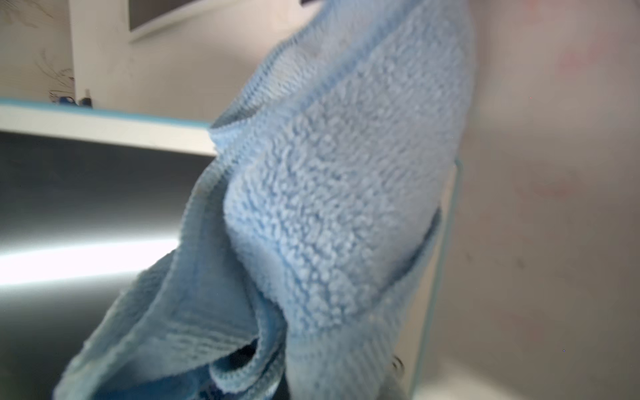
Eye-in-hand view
(1) Estimate how far from the lens the spot at pixel (66,22) is. Reply in plain English.
Solution: Around 0.441 m.
(2) The spot at pixel (125,184) or the spot at pixel (533,116): which one is nearer the camera? Reply in plain English.
Solution: The spot at pixel (533,116) is nearer the lens.
(3) How far is the spot at pixel (556,147) from where the picture was taken? Reply in plain English.
Solution: I'd say 0.075 m.
(4) distance from camera to the spot at pixel (300,386)? Reply in plain English.
Solution: Looks like 0.054 m.
(5) Please report the distance between the lens and the spot at pixel (429,308). Reply in plain English.
Solution: Around 0.102 m.
(6) If I'm looking through this camera, how far away is the spot at pixel (490,133)? Reply in plain English.
Solution: The spot at pixel (490,133) sits about 0.084 m away.
(7) Using depth, how far is the spot at pixel (533,116) from the spot at pixel (300,386)? Reply in plain English.
Solution: roughly 0.107 m
